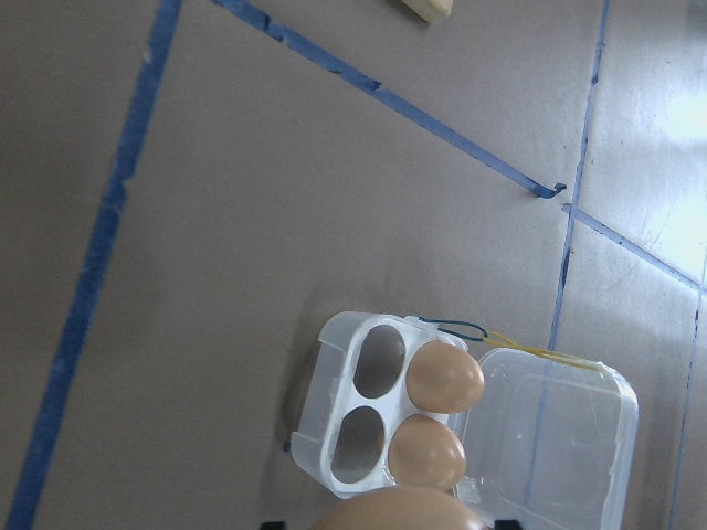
Question: Find the distance between point (129,349) and point (450,464). In cm, please.
Answer: 19.0 centimetres

Question: What is the depth value of point (175,472), in cm?
Answer: 24.9 centimetres

Question: Point (450,464) or point (76,499): which one is nearer the camera?
Answer: point (76,499)

